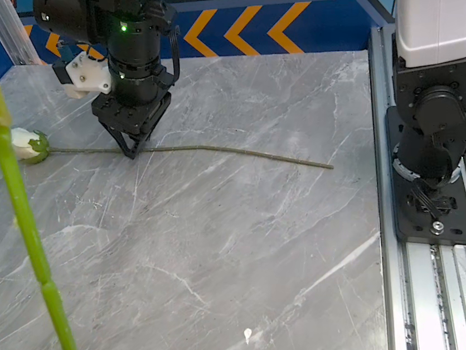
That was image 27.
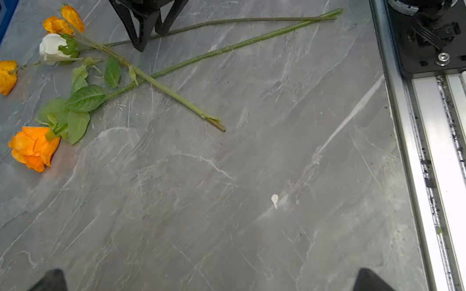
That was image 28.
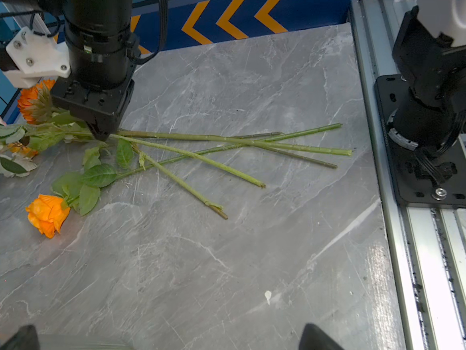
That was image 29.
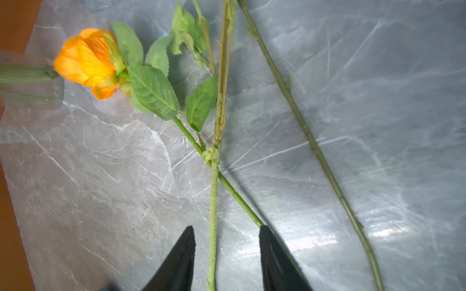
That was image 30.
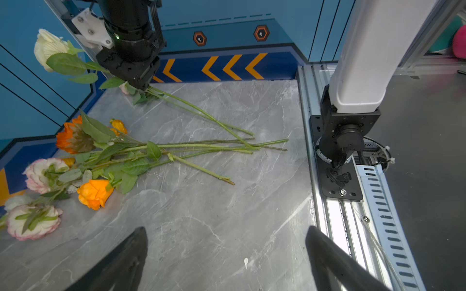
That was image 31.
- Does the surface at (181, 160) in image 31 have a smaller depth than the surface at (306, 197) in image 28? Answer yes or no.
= no
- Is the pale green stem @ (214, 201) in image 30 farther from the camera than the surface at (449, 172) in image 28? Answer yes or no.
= no
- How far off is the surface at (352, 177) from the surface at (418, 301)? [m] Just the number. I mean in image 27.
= 0.153
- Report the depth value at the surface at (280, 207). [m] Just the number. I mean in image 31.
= 0.321
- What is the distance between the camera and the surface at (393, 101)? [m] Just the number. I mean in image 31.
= 0.418
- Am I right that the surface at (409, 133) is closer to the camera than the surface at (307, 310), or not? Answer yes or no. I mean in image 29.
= no
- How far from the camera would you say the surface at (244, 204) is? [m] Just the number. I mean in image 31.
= 0.334
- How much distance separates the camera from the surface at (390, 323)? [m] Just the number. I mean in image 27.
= 0.350
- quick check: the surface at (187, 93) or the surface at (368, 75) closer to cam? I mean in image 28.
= surface at (368, 75)
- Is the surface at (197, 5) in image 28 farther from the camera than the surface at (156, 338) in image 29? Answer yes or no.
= yes
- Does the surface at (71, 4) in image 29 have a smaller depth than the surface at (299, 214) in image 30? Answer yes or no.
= no
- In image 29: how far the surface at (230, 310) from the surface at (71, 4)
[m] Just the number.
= 0.318
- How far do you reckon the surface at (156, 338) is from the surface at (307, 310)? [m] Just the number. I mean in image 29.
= 0.172
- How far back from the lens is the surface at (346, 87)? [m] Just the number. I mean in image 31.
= 0.222
